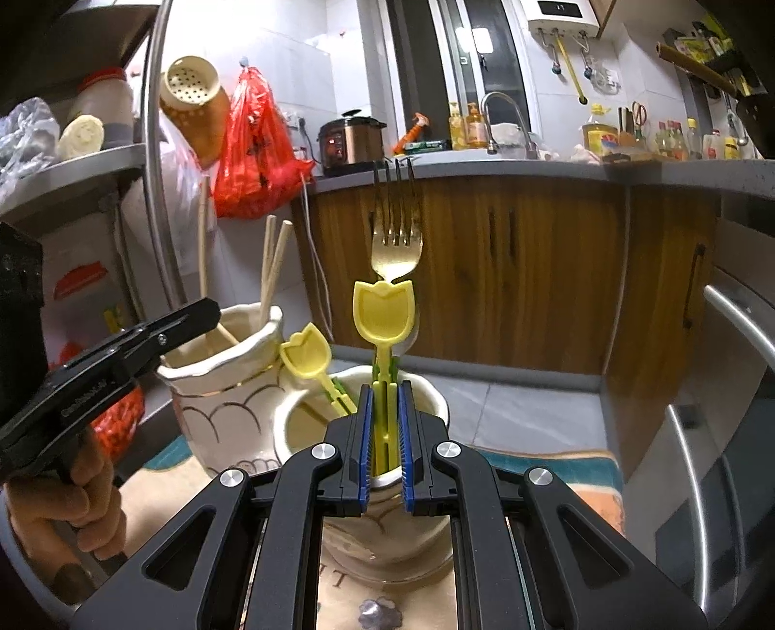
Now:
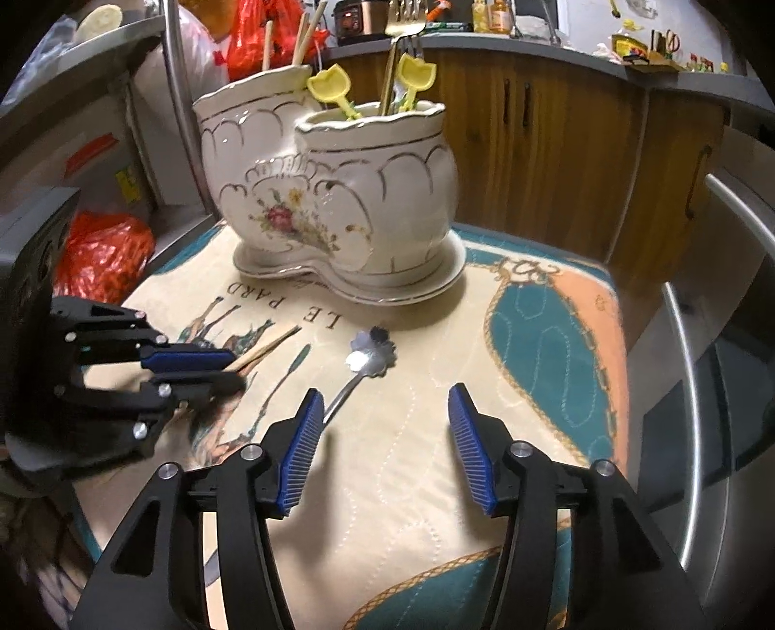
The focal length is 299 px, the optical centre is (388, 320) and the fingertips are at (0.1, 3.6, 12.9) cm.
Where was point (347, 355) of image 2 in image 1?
[358, 617]
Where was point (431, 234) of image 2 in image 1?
[421, 530]
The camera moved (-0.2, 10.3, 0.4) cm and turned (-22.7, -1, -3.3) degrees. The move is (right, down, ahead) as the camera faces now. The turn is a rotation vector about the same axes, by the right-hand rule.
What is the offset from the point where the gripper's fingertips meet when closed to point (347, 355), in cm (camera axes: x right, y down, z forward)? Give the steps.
Match in image 1: (358, 617)
Lens distortion: too large to triangulate
Depth ≈ 17.3 cm
Right of the camera = (x − centre x) × depth / focal length = (347 − 388) × 17.3 / 299 = -2.4 cm
Down from the camera = (y − centre y) × depth / focal length = (355 − 320) × 17.3 / 299 = 2.0 cm
Offset = (right, down, depth) − fingertips = (-2.4, 2.0, 17.3) − (0.1, 3.6, 12.9) = (-2.5, -1.6, 4.4) cm
Would the fingertips close on that exact spot? no
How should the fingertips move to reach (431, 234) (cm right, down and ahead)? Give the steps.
Match in image 1: (421, 530)
Lens distortion: too large to triangulate
Depth ≈ 15.7 cm
Right of the camera ≈ 2.4 cm
Down from the camera ≈ -4.7 cm
Offset = (right, down, depth) − fingertips = (2.4, -4.7, 15.7) − (0.1, 3.6, 12.9) = (2.3, -8.3, 2.8) cm
Would the fingertips close on that exact spot? no
